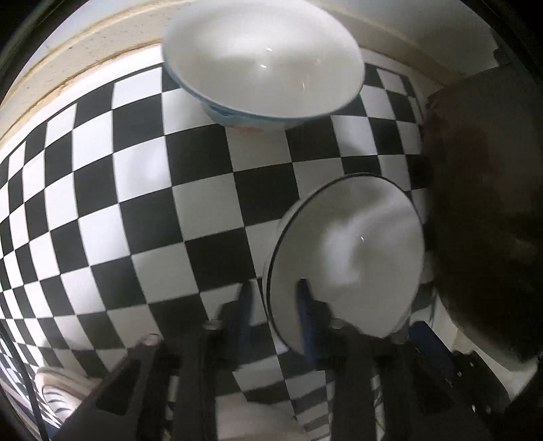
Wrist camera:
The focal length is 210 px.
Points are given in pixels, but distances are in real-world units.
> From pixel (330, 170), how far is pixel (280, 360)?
~19.7cm
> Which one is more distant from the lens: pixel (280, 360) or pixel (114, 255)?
Looks like pixel (280, 360).
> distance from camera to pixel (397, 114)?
19.4cm.
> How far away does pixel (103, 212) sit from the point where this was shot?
Depth: 13.0cm.
